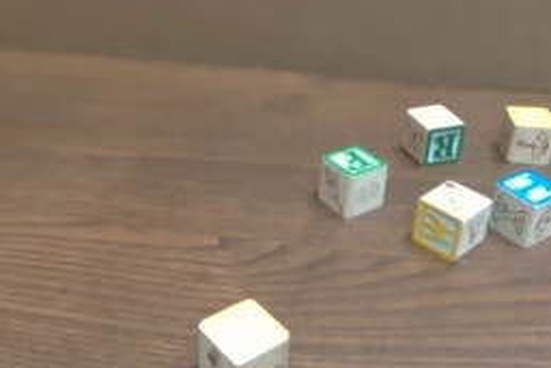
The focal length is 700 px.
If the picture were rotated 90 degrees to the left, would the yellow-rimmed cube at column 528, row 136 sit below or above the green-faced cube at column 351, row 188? above
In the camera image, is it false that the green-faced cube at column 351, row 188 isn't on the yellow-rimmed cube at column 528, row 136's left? yes
